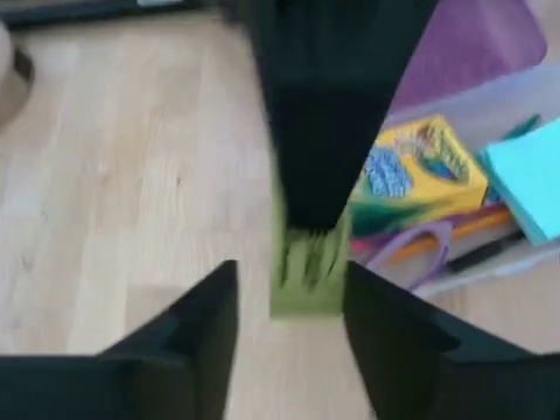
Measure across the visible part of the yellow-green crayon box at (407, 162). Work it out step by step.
True size ≈ 7.6 cm
Opposite edges: (398, 126), (423, 222)
Apparent size = sqrt((423 - 398)^2 + (222 - 126)^2) = 99 px
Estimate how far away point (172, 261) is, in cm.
31.4
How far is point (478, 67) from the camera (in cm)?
29.7
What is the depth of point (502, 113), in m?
0.300
